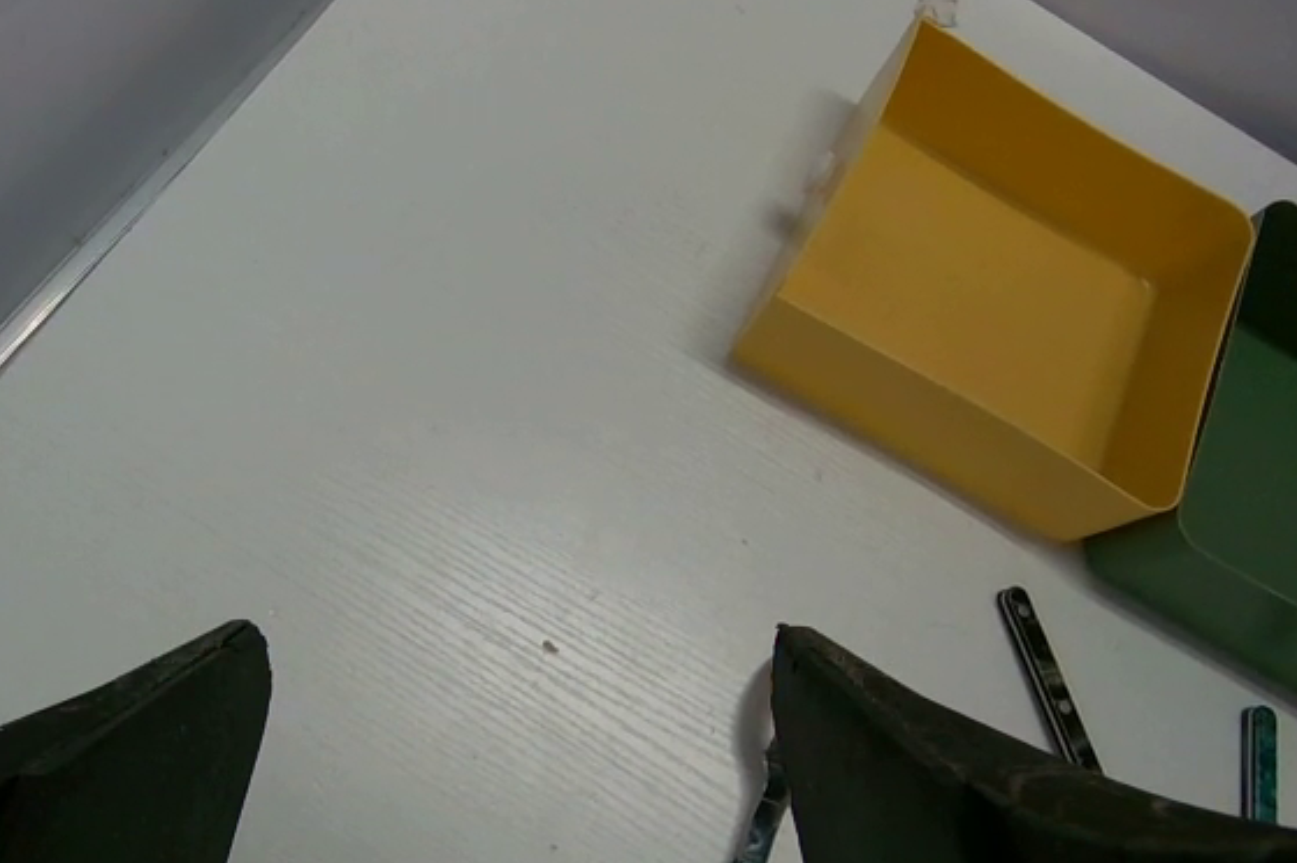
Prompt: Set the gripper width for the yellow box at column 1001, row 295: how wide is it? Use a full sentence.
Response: The real-world width of the yellow box at column 1001, row 295 is close to 7.8 in.

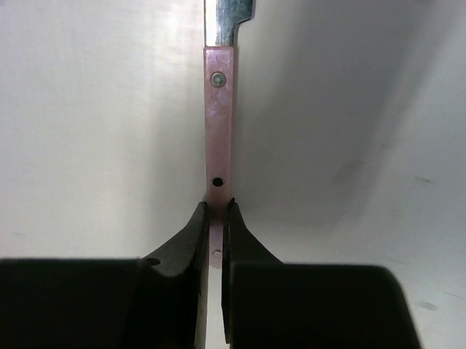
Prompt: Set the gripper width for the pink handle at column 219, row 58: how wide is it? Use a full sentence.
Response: The real-world width of the pink handle at column 219, row 58 is close to 0.4 in.

